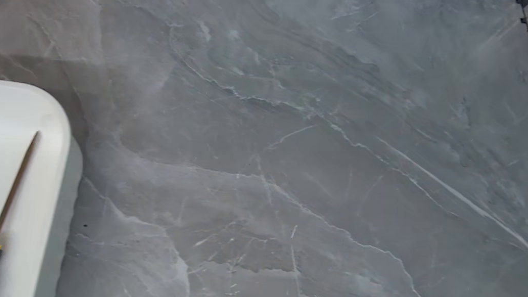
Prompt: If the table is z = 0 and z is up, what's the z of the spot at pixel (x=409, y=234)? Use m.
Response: 0.000

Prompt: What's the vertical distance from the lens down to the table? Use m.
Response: 0.316

